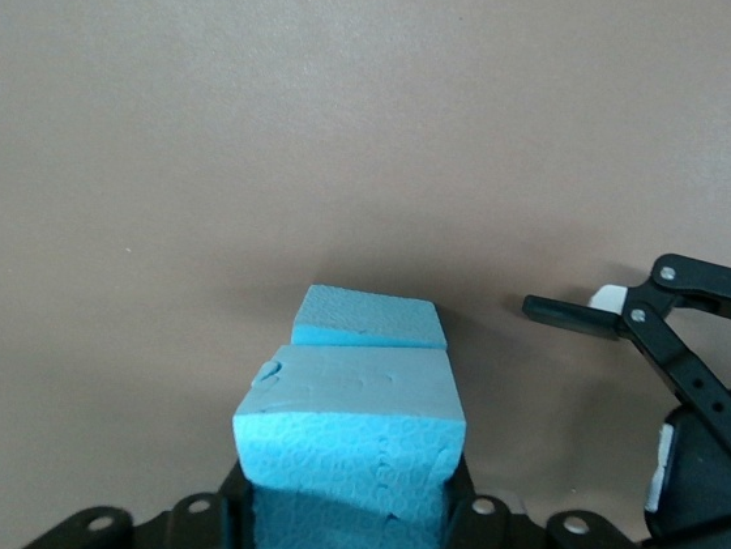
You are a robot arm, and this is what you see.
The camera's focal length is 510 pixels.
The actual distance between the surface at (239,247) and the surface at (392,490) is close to 5.7 inches.
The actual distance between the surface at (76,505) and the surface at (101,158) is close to 7.1 inches.
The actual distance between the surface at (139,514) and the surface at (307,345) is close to 6.9 inches.
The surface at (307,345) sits 6.8 inches from the camera.
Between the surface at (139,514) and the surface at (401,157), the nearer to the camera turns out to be the surface at (401,157).
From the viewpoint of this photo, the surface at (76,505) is 10.7 inches away.
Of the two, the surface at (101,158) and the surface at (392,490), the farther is the surface at (101,158).
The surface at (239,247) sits 9.4 inches from the camera.
